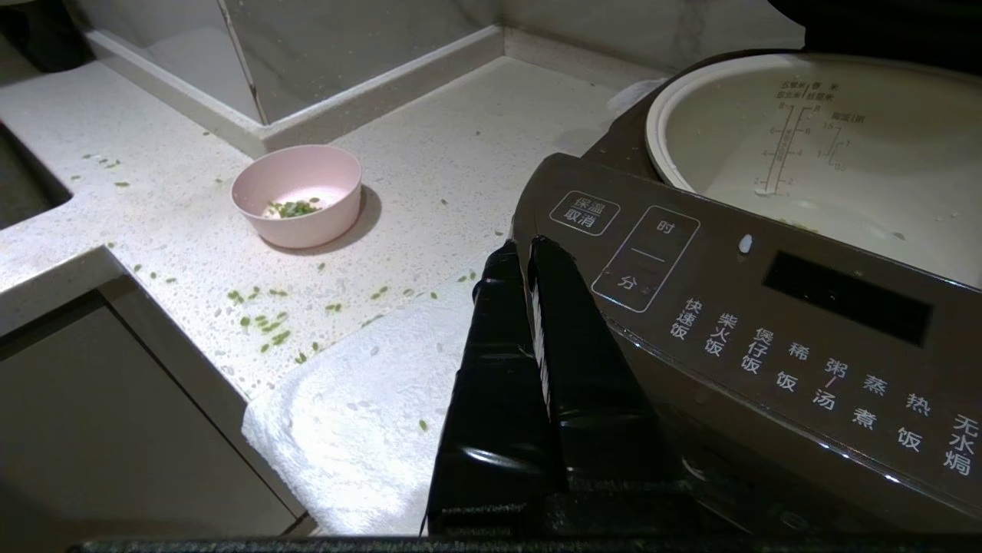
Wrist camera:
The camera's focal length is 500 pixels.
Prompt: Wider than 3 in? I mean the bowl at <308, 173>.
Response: yes

